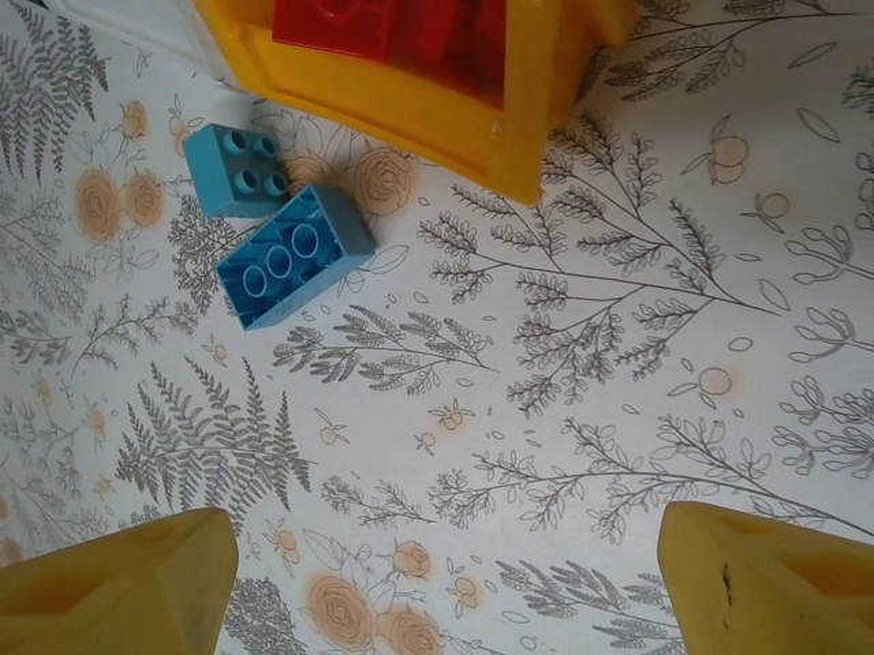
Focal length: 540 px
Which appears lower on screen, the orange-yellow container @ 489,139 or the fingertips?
the fingertips
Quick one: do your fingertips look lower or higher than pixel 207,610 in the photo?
higher
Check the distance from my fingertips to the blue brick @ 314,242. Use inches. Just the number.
5.7
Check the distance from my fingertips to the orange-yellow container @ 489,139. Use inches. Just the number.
4.1
